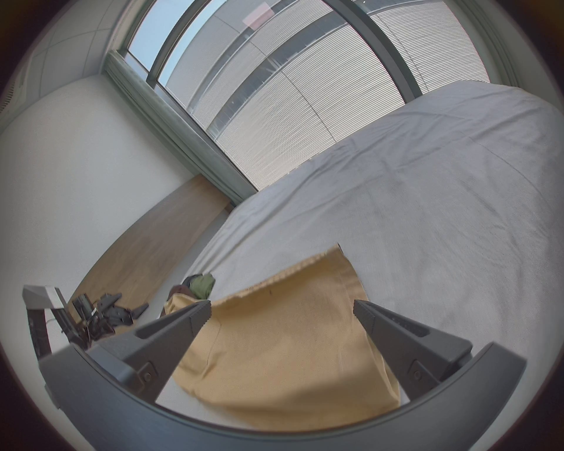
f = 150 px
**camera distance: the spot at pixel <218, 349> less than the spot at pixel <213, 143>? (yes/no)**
Yes.

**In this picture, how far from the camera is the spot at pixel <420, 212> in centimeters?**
17.0

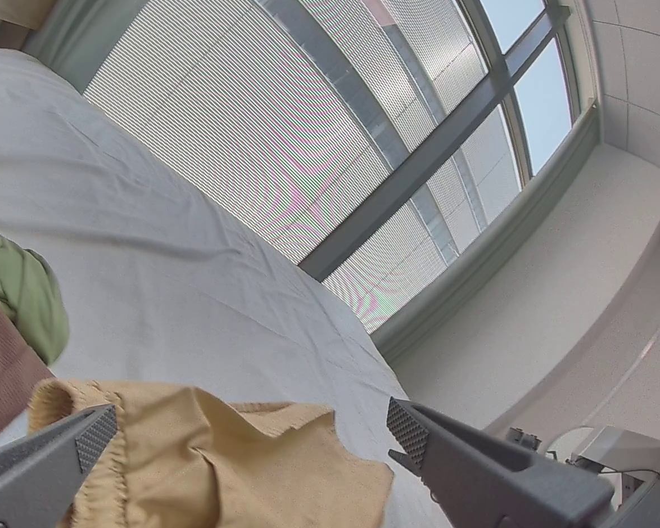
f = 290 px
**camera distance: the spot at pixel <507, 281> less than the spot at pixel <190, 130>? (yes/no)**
No.

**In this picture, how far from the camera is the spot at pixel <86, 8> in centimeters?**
48.7

